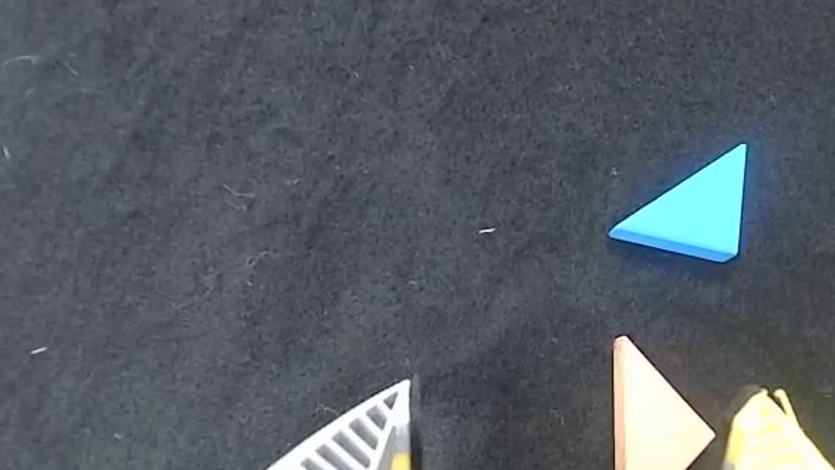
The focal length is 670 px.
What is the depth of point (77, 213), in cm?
16.6
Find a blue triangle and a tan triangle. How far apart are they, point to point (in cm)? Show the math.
Blue triangle: pixel (691, 209), depth ≈ 17.9 cm
Tan triangle: pixel (652, 432), depth ≈ 16.7 cm
Difference across the image ≈ 5.9 cm
Depth difference = 17.9 - 16.7 = 1.2 cm
Distance = √(difference across the image² + depth difference²) = √(5.9² + 1.2²) = 6.0 cm
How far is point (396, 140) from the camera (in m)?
0.181
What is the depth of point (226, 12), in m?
0.181
